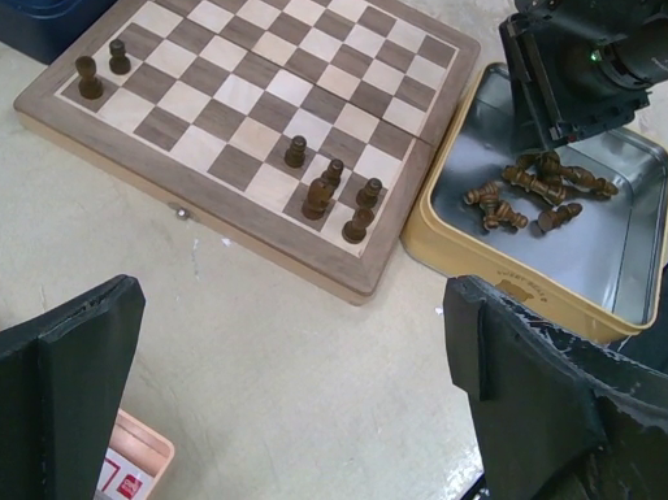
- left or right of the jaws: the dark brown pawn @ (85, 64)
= left
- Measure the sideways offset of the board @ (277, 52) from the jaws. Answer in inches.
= 1.4 left
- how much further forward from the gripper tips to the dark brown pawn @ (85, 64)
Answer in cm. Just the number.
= 24.4
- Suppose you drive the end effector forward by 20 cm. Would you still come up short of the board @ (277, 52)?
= yes
